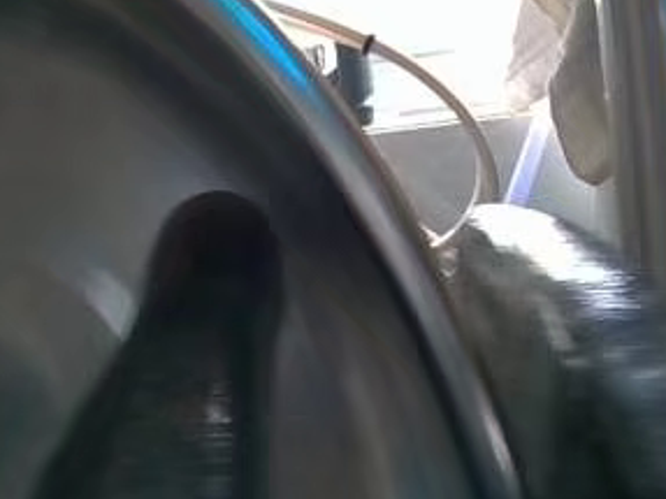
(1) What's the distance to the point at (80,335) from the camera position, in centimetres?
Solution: 13.4 cm
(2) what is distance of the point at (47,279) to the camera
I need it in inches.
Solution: 5.4 in
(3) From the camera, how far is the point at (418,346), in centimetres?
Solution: 7.5 cm
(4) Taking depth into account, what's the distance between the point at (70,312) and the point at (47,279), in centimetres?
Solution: 0.6 cm
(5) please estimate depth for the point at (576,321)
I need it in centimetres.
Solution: 7.1 cm
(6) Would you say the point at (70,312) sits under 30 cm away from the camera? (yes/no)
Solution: Yes
